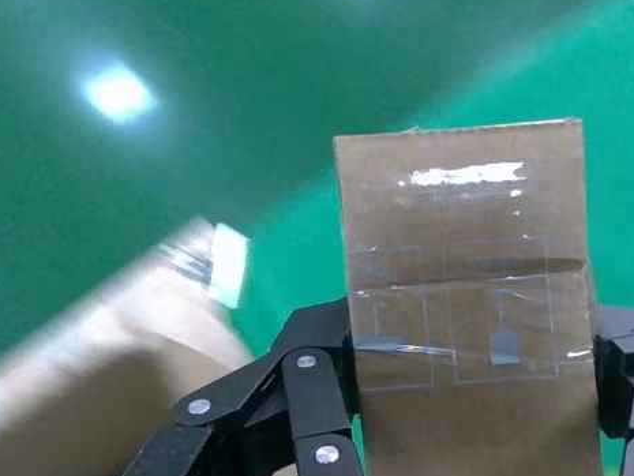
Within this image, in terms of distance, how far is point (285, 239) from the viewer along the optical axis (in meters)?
0.602

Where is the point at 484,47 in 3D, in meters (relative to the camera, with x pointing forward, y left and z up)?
(0.626, -0.180, 0.205)

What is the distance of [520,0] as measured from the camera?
0.629m

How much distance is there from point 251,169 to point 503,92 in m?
0.273

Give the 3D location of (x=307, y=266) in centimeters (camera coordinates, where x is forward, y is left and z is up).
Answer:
(58.8, 0.7, -2.8)

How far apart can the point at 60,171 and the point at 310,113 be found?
266 millimetres

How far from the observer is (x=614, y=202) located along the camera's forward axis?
0.545m

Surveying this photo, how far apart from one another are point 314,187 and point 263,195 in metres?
0.052

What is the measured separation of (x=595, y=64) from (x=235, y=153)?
0.387 m

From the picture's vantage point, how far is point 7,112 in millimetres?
708

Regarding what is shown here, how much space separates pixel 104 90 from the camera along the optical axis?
2.283 feet

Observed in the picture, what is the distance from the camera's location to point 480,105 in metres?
0.606

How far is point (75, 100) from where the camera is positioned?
699mm

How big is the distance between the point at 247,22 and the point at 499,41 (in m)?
0.273

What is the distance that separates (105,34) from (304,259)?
1.158 ft

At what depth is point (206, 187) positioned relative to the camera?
632 millimetres

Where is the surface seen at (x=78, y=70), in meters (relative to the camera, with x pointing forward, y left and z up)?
(0.710, 0.254, 0.181)

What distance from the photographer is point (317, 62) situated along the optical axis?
646 mm
